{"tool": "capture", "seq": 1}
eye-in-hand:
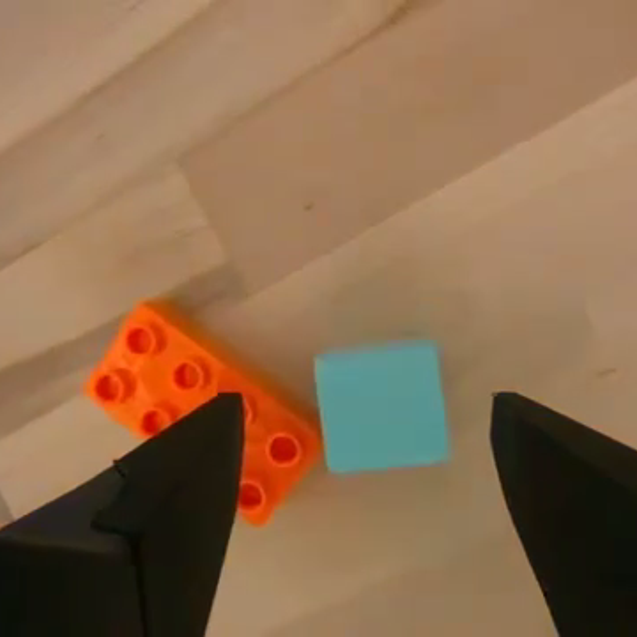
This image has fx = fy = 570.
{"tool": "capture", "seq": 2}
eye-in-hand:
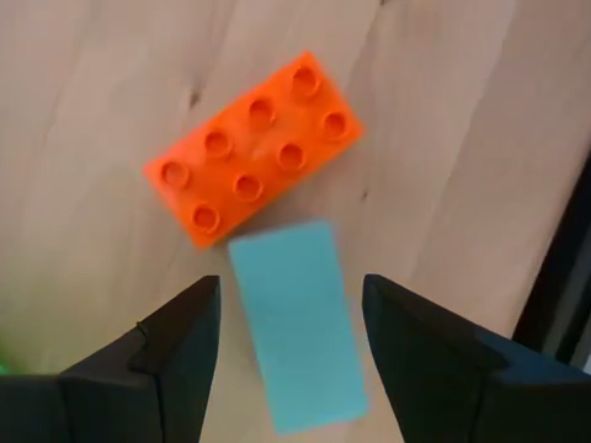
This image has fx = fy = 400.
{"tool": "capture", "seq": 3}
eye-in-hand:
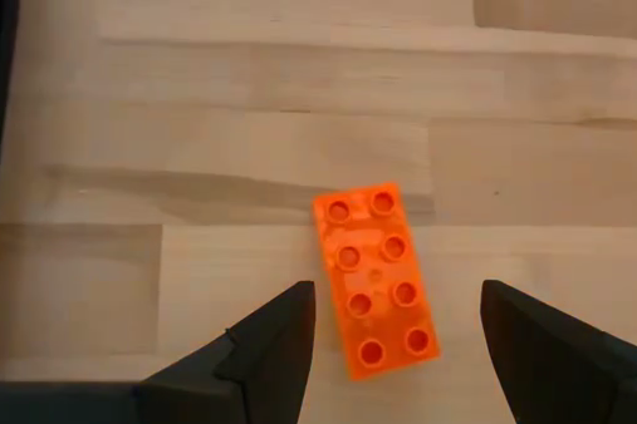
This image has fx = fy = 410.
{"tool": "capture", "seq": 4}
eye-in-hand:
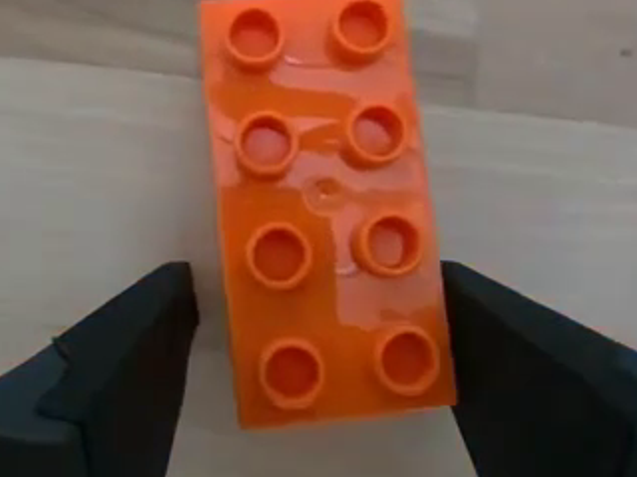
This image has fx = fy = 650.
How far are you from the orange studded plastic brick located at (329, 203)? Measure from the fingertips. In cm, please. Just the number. 2.2
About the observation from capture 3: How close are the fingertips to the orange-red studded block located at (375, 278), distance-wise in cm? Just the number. 3.5
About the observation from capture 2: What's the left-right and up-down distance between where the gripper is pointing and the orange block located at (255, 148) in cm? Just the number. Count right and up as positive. -0.9, 3.6
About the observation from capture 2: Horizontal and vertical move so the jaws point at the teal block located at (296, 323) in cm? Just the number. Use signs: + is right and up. 0.4, -1.6
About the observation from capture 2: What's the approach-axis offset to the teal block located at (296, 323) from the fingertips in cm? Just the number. 1.1
